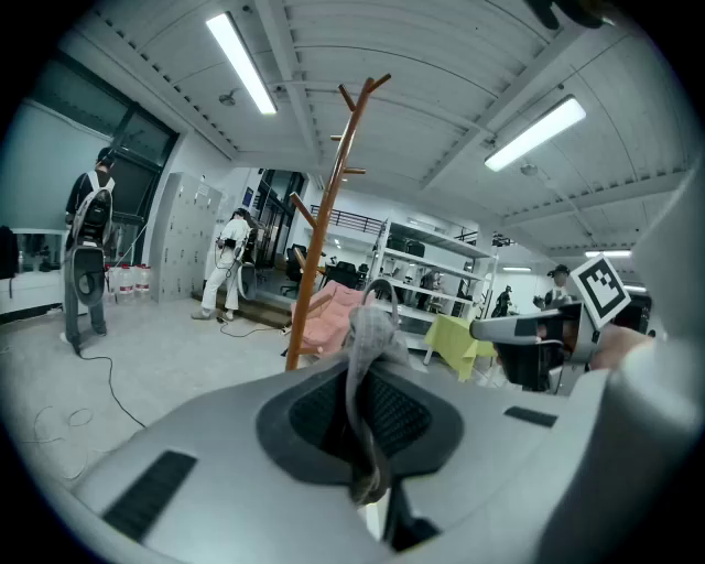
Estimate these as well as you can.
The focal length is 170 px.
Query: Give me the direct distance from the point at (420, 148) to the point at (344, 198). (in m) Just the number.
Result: 4.46
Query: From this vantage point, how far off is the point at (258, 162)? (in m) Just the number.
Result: 2.35
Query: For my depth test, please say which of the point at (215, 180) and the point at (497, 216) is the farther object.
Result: point at (497, 216)
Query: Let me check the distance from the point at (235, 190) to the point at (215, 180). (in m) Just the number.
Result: 0.55
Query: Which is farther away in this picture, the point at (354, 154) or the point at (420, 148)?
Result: point at (354, 154)
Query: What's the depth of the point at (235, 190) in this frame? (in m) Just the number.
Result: 2.65
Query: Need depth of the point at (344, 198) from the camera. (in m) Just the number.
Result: 5.79
